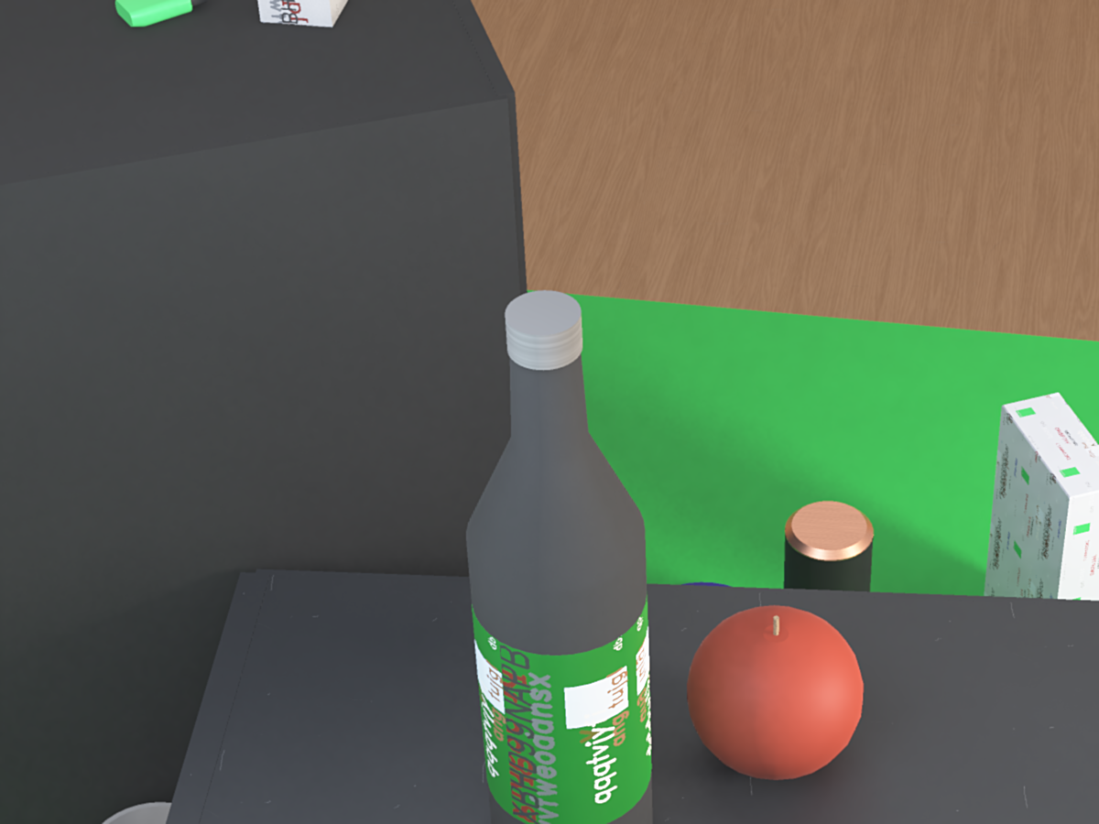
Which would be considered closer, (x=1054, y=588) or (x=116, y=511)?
(x=116, y=511)

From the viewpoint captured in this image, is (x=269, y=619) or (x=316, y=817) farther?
(x=269, y=619)

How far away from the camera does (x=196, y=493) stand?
125.1 centimetres

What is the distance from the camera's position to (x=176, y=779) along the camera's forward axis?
1373 mm

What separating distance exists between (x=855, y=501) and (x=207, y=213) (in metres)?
0.66

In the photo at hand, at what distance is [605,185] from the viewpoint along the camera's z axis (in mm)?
3714

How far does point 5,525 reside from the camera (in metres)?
1.23

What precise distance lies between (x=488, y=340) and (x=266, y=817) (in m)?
0.27

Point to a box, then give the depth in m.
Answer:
(1044, 504), 1.436 m

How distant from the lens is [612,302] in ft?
6.11

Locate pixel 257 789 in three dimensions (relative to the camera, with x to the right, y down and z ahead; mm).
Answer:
(-141, 183, 1159)

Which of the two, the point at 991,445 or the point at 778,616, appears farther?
the point at 991,445

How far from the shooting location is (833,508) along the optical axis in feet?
4.78

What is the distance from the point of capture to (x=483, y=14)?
415.3 cm

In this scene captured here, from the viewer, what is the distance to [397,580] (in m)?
1.27

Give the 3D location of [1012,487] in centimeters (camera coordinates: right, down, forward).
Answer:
(28.6, 4.7, 147.9)

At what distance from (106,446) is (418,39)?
260 millimetres

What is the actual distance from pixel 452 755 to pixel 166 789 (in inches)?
10.74
